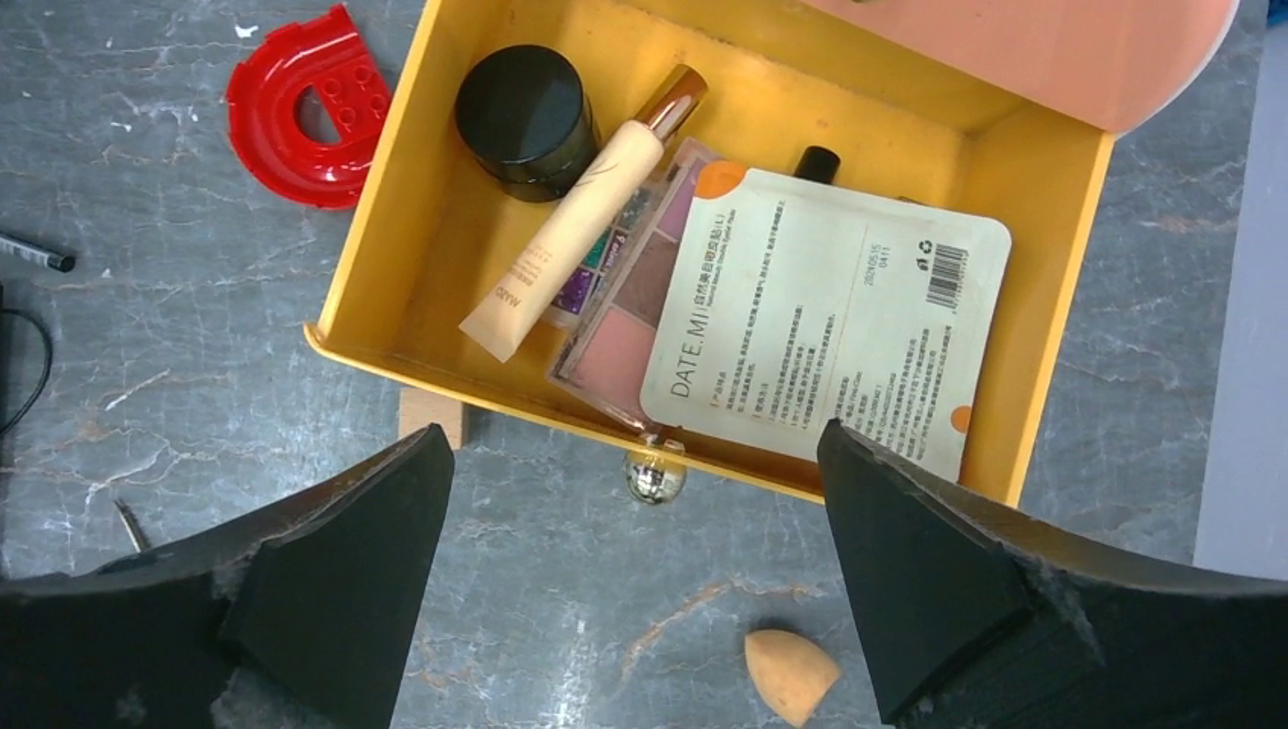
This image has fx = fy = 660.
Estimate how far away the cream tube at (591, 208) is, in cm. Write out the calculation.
Real size ~ 12.4 cm
Opposite edges: (482, 345), (698, 77)
Size in the image = sqrt((698 - 482)**2 + (345 - 77)**2) = 344 px
Distance = focal length * real size / size in the image = 660 * 12.4 / 344 = 23.8 cm
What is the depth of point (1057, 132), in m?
0.23
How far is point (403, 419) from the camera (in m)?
0.31
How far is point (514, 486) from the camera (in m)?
0.35
